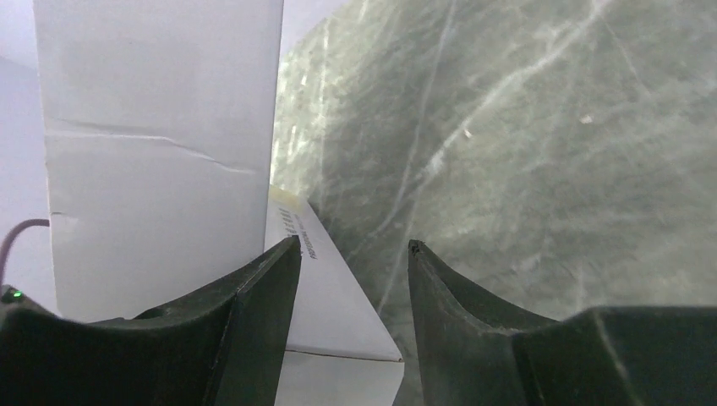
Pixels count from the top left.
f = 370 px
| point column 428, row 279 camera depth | 0.10 meters |
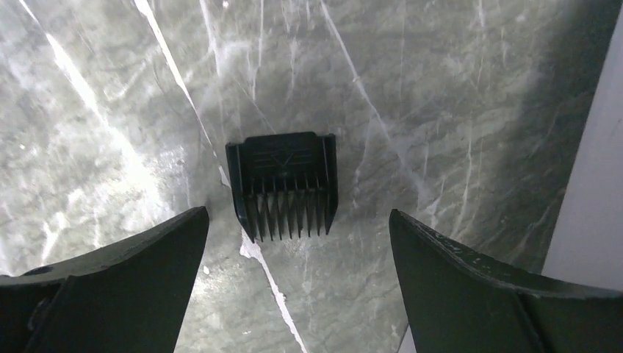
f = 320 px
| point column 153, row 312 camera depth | 0.10 meters |
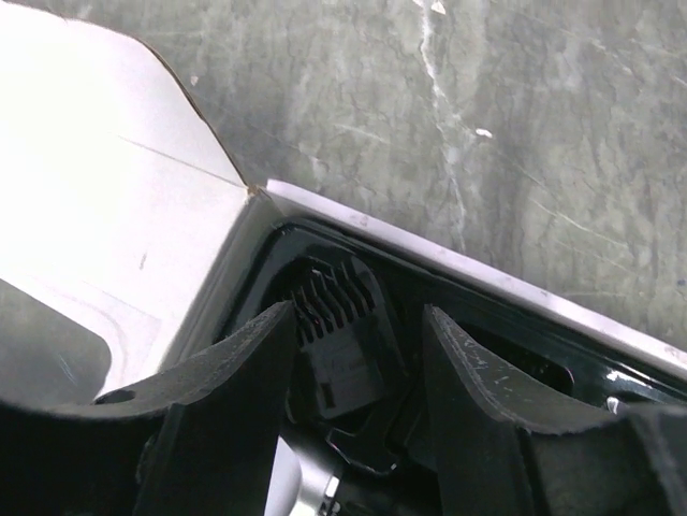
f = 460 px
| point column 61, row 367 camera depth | 0.23 meters |
